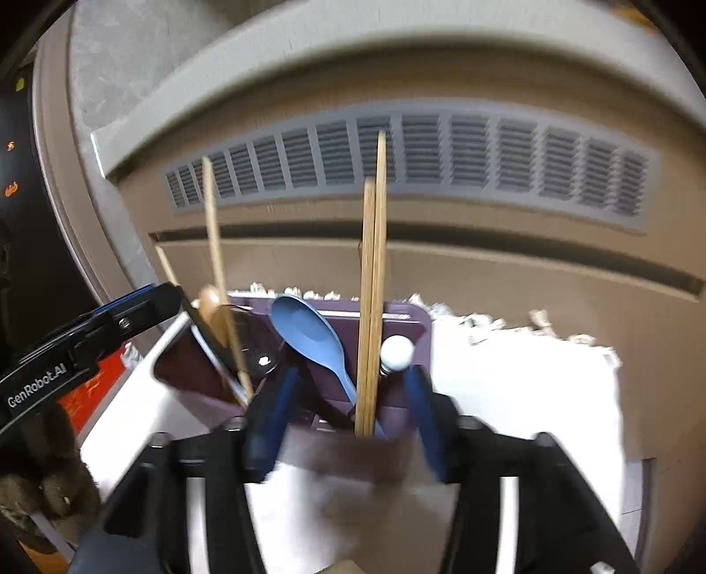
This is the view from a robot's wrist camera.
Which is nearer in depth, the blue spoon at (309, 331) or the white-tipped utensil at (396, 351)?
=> Looking at the blue spoon at (309, 331) and the white-tipped utensil at (396, 351), the camera sits closer to the white-tipped utensil.
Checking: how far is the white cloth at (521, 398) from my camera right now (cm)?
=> The camera sees the white cloth at (521, 398) at a depth of 19.2 cm.
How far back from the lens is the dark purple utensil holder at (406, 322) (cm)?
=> In this image, the depth of the dark purple utensil holder at (406, 322) is roughly 15.6 cm.
